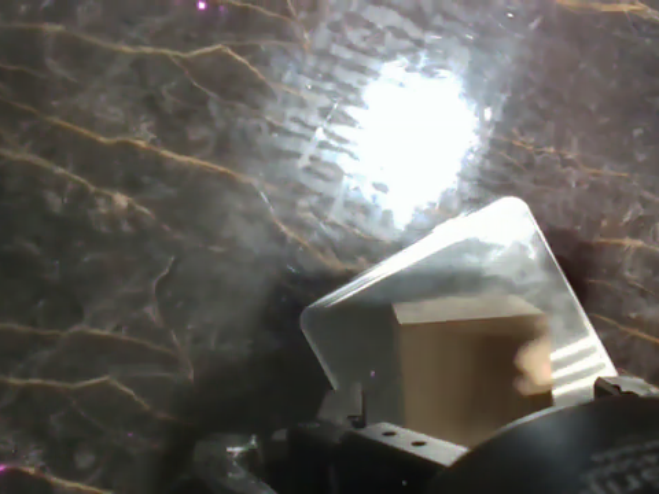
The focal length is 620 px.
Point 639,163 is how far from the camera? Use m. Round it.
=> roughly 0.25 meters
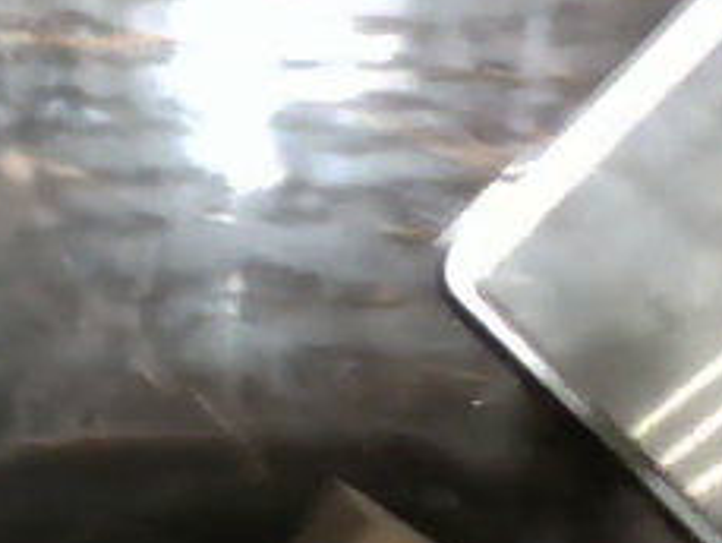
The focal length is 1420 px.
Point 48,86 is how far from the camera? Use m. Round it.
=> roughly 0.28 meters
